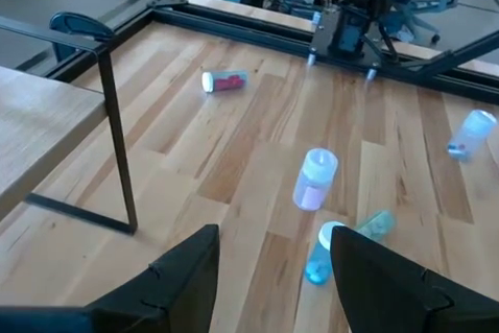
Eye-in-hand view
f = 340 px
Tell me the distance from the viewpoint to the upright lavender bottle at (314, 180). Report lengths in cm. ~33 cm
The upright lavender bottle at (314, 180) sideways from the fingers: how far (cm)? right by 5 cm
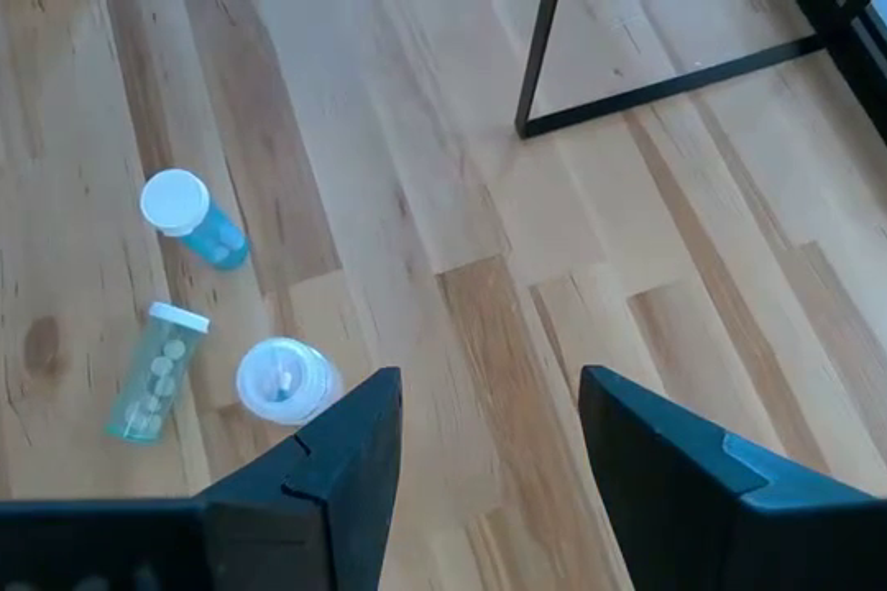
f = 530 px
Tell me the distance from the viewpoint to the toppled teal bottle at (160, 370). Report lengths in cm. ~25 cm
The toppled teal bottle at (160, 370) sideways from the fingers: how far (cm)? left by 15 cm
